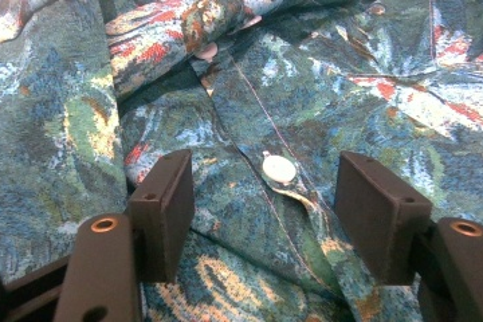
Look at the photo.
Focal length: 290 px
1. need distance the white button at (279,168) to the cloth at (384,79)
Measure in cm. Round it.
9
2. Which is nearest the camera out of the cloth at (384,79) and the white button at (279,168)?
white button
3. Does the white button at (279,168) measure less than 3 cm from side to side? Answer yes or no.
yes
